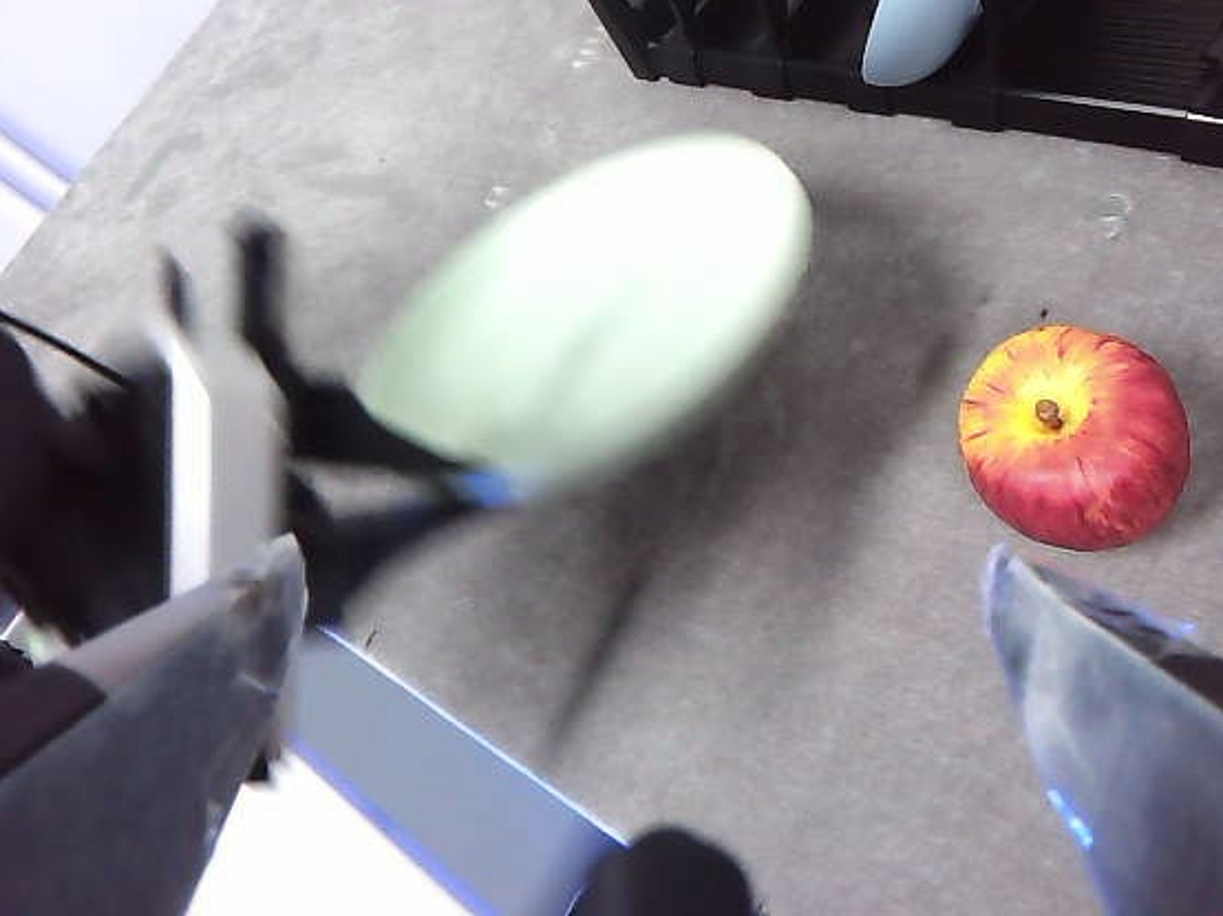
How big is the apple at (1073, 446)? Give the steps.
Real size: about 7.2 cm
Endpoints: (1073, 325), (1073, 548)
Size in the image = 548 - 325 = 223 px
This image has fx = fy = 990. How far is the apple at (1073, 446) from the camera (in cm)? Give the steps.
Distance = focal length * real size / size in the image = 990 * 7.2 / 223 = 32.0 cm
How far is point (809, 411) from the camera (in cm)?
42.3
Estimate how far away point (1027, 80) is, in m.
0.439
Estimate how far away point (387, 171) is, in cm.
64.6
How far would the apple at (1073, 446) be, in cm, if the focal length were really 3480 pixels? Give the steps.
Distance = focal length * real size / size in the image = 3480 * 7.2 / 223 = 112.4 cm
